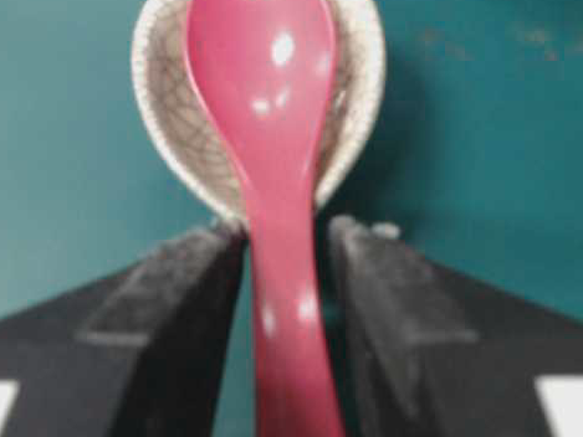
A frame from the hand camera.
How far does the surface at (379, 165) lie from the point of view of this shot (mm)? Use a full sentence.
Measured from the camera, the surface at (379, 165) is 213 millimeters away.
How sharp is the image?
The image is soft and somewhat blurry, especially around the gripper fingers.
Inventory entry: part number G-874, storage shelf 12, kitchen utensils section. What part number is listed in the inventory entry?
G-874
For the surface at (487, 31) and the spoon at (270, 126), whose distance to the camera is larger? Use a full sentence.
Of the surface at (487, 31) and the spoon at (270, 126), the one sitting further away is the surface at (487, 31).
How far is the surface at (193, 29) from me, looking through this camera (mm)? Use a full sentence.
The surface at (193, 29) lies at roughly 203 millimeters from the camera.
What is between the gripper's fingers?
The handle of a pink spoon
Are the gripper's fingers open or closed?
Partly open
